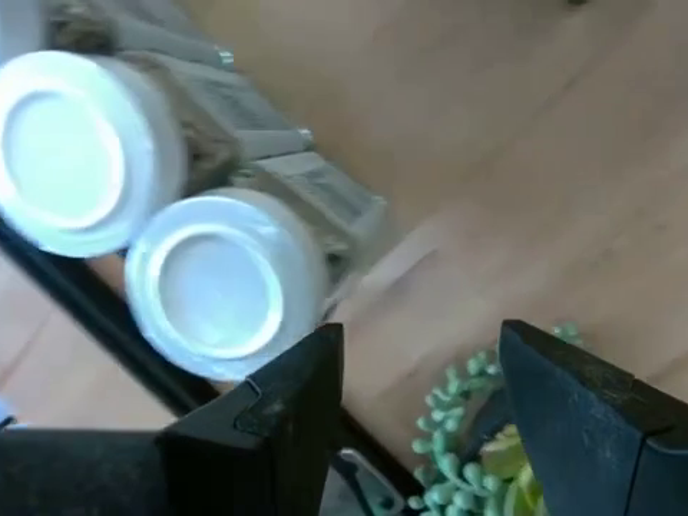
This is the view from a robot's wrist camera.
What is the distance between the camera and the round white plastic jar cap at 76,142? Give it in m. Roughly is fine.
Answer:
0.10
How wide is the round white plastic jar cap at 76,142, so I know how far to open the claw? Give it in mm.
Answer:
47
